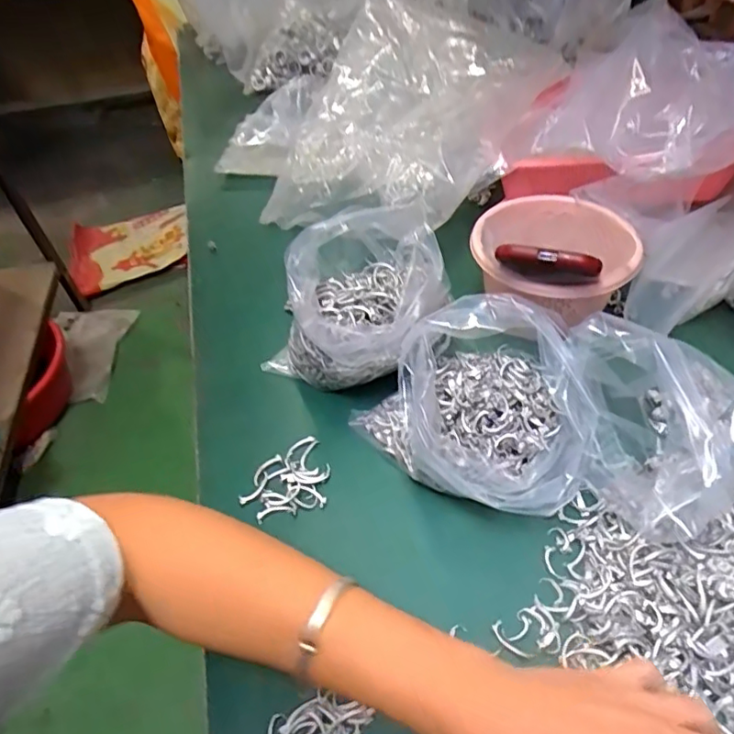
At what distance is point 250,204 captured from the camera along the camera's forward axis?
0.707 m

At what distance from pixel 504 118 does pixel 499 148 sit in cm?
4.9

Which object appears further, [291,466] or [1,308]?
[1,308]

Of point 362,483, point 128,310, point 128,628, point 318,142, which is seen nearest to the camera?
point 362,483

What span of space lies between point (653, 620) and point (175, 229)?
1687mm

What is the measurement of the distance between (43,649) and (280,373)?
0.323 metres

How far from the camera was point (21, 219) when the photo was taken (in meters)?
1.736

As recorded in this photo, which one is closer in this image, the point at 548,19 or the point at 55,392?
the point at 548,19

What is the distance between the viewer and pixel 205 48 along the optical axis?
3.278ft

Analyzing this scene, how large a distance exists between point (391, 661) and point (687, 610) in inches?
7.76

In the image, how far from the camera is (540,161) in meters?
0.615

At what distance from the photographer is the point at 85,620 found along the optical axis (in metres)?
0.258

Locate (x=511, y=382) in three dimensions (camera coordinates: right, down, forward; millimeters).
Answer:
(112, 12, 434)

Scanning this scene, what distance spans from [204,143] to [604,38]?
591 millimetres

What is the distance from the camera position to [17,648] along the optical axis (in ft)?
0.745

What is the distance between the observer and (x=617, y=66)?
610 mm

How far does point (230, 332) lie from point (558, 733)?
1.826 feet

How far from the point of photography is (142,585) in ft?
0.957

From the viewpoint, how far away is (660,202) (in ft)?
1.911

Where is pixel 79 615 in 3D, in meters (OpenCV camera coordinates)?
(-0.129, 0.112, 0.252)

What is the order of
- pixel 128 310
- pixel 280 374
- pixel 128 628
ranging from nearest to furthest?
pixel 280 374 → pixel 128 628 → pixel 128 310

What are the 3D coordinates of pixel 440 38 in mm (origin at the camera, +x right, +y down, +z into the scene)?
(94, -417, 710)

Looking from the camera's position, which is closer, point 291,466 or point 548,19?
point 291,466
